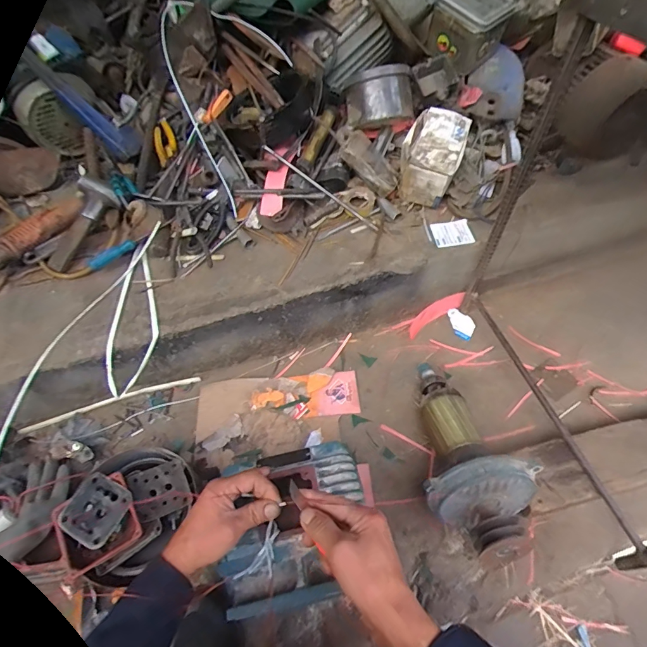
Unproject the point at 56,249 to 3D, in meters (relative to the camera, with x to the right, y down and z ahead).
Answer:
(-0.572, -0.160, 0.867)

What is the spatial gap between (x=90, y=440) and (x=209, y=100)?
77.1 centimetres

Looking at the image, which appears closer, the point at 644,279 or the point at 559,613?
the point at 559,613

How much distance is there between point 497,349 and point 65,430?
2.979ft

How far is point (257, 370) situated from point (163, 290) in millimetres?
254

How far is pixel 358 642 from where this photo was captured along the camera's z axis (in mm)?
613

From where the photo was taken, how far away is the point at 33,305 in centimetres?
80.9

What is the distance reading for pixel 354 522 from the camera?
1.343ft

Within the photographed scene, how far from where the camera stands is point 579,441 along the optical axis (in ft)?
2.234

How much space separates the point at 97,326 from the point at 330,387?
459 mm

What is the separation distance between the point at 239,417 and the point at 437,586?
0.444 metres

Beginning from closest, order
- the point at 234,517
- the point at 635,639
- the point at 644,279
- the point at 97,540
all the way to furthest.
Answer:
the point at 234,517, the point at 97,540, the point at 635,639, the point at 644,279

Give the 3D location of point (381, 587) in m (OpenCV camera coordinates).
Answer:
(0.051, 0.235, 0.359)

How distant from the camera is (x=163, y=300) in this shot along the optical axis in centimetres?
77.4

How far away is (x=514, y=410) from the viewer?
0.787 metres

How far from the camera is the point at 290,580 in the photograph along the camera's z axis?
0.518 metres

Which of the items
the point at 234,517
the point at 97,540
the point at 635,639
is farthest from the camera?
the point at 635,639

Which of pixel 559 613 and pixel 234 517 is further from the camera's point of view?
pixel 559 613

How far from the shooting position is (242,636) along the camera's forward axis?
1.909ft

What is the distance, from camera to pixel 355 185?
2.845 feet

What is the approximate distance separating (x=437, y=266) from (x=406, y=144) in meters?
0.249

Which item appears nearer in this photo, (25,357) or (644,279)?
(25,357)

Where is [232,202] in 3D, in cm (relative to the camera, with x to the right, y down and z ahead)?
(-19.2, -25.5, 85.4)
